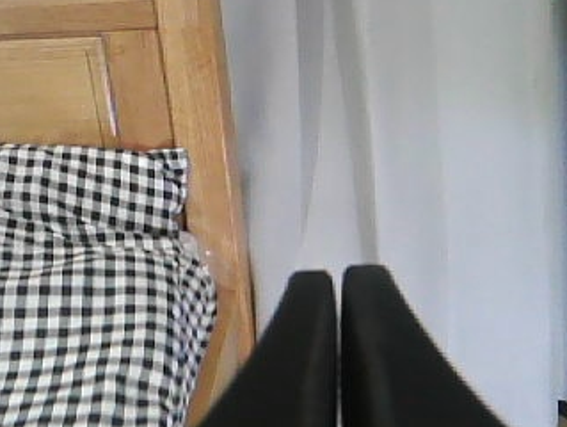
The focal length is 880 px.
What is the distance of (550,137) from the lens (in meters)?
1.056

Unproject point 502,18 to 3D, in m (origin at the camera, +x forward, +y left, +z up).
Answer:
(0.996, -0.254, 0.225)

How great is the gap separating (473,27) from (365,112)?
0.543 ft

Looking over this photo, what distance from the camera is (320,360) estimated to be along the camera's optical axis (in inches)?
3.71

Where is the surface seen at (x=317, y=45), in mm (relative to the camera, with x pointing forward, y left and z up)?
(1055, -41, 203)

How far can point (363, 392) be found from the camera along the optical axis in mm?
94

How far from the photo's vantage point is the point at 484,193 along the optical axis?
3.555 ft

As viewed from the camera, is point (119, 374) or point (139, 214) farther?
point (139, 214)

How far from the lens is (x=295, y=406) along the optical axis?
0.086m

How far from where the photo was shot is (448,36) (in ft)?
3.354

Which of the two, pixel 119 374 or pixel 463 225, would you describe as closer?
pixel 119 374

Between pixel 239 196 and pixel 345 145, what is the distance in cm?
14.2

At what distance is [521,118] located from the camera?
1.037 meters

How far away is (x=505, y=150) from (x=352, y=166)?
188mm

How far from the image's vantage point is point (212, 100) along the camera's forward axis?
96.7 centimetres

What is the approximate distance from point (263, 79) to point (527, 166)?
33.9 cm

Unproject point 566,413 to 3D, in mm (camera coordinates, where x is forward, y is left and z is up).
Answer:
(1407, -441, -309)

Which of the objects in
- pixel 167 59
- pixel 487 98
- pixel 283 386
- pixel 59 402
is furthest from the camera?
pixel 487 98

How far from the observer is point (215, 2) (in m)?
0.937

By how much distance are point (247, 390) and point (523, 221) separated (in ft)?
3.427

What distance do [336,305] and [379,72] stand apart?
91.3 cm

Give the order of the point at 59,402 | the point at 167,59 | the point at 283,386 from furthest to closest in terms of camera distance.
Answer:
the point at 167,59
the point at 59,402
the point at 283,386
